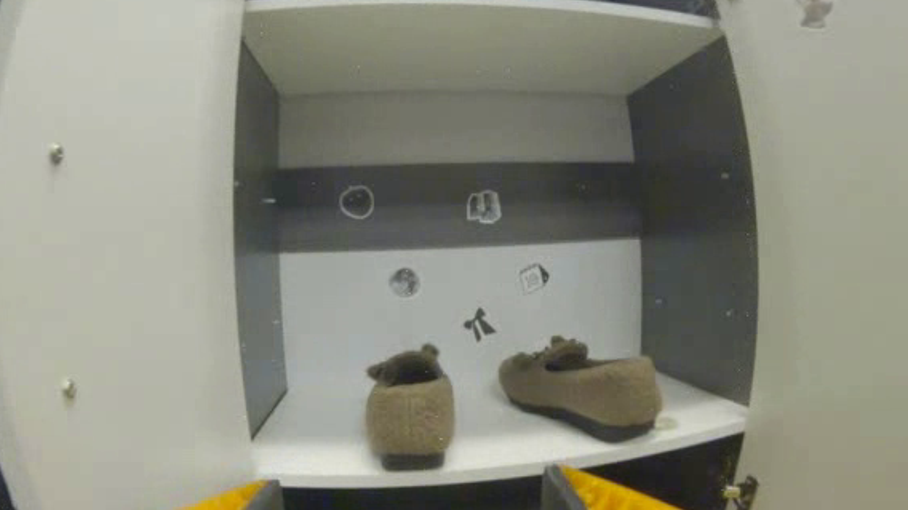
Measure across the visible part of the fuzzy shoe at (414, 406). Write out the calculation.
Actual size: about 7.2 cm
Endpoints: (366, 406), (453, 406)
Size in the image = 453 - 366 = 87 px
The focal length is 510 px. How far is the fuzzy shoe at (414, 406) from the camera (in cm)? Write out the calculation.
Distance from the camera = focal length * actual size / size in the image = 510 * 7.2 / 87 = 42.2 cm
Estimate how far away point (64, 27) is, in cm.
15.8
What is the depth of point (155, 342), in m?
0.25
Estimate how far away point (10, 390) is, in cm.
12.4
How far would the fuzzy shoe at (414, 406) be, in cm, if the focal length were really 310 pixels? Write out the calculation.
Distance from the camera = focal length * actual size / size in the image = 310 * 7.2 / 87 = 25.7 cm
